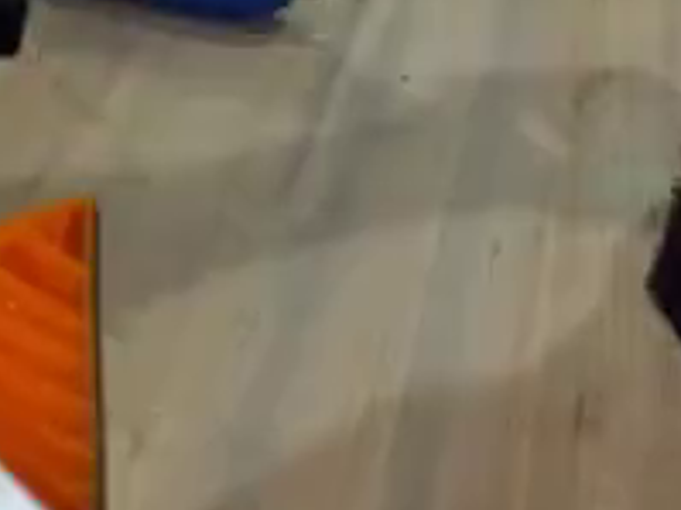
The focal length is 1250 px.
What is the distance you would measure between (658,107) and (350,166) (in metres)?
0.15

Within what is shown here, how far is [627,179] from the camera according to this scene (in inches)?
20.72

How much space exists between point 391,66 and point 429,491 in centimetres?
24.6

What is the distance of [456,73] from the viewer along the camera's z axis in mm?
575

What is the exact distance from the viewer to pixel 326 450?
0.39 m

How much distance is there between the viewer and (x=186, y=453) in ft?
1.23

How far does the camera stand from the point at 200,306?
42.5 cm

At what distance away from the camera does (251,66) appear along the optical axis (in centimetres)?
55.5

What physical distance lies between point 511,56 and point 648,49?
6.8 cm

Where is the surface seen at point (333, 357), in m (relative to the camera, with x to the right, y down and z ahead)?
(-0.003, 0.033, 0.417)

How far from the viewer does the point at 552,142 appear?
54.2cm

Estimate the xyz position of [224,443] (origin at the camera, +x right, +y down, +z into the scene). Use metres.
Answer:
(-0.035, 0.056, 0.379)

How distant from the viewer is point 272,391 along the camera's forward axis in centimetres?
39.9

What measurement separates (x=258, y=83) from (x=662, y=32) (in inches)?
8.15

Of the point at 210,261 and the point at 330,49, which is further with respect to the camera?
the point at 330,49

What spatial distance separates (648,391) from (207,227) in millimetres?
156

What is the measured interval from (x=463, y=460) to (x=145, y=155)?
0.18m

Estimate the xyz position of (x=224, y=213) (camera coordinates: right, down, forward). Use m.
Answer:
(-0.043, -0.015, 0.467)

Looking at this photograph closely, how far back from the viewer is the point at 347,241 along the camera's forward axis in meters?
0.47
